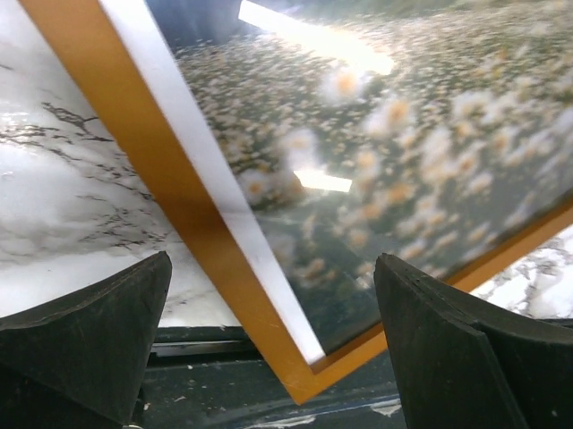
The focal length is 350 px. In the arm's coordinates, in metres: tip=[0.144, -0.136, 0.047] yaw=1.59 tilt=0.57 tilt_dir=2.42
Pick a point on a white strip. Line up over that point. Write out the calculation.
White strip: pixel (132, 20)
Going straight down, the gripper lands at: (254, 235)
Error right in the image ~ -0.038 m
Error up in the image ~ 0.092 m
Image right, in the arm's axes = (cos(yaw), sin(yaw)) = (cos(1.59), sin(1.59)) = (-0.019, 1.000)
Image up, in the arm's axes = (-sin(yaw), cos(yaw)) = (-1.000, -0.019)
Move = error right * image right + error up * image up = -0.038 * (-0.019, 1.000) + 0.092 * (-1.000, -0.019) = (-0.091, -0.040) m
Goal = tip + move = (0.144, -0.136) + (-0.091, -0.040) = (0.053, -0.176) m
Length of the move = sqrt((-0.091)**2 + (-0.040)**2) = 0.099 m
Lined up before moving (within 0.02 m)? 0.099 >= 0.02, so no
